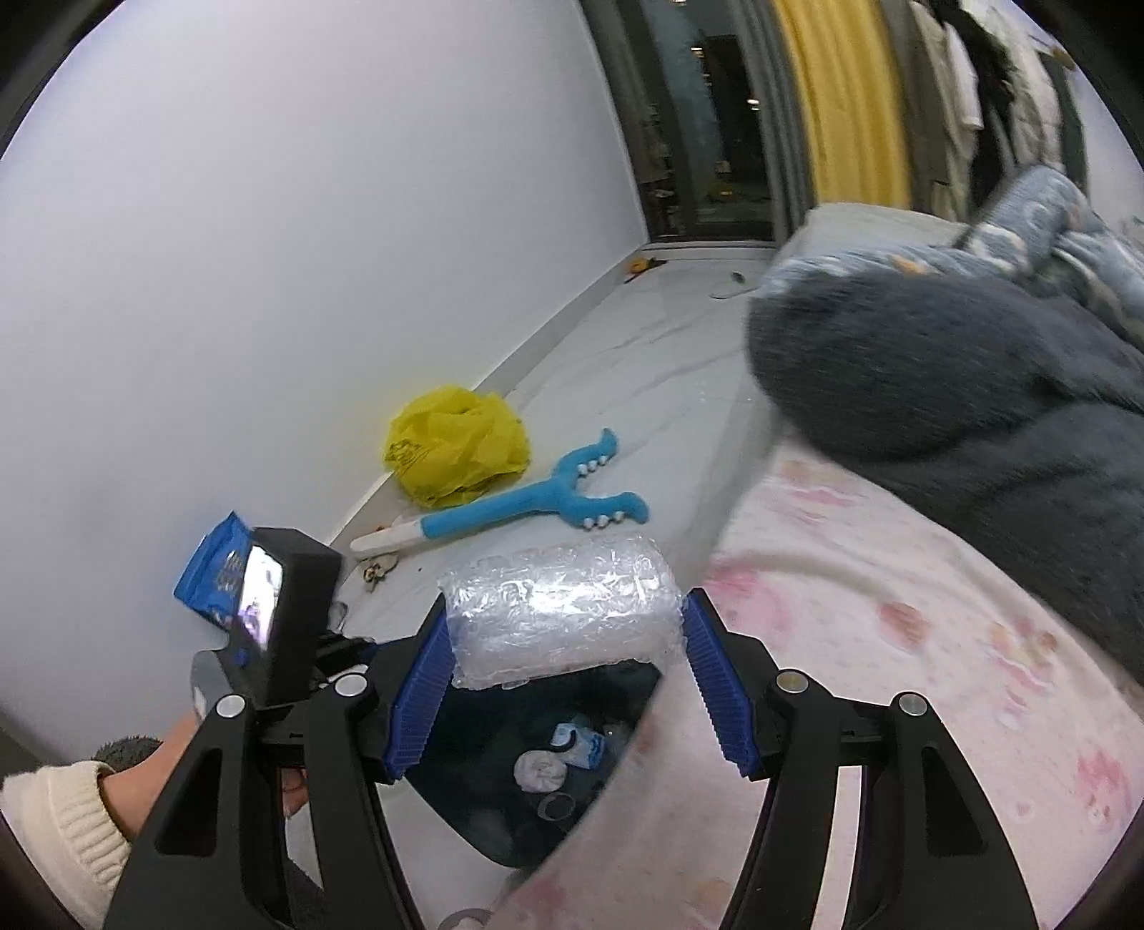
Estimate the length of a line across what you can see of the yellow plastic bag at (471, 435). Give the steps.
Physical span ~ 31.5 cm
Endpoints: (397, 474), (514, 413)
Span in pixels = sqrt((514 - 397)**2 + (474 - 413)**2) = 132 px
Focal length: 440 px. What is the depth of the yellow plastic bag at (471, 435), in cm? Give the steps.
Distance = focal length * physical span / span in pixels = 440 * 31.5 / 132 = 105.0 cm
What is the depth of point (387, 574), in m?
0.916
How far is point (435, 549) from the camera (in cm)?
93.4
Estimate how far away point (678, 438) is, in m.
0.989
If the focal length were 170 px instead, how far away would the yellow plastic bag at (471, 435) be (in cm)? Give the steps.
Distance = focal length * physical span / span in pixels = 170 * 31.5 / 132 = 40.6 cm
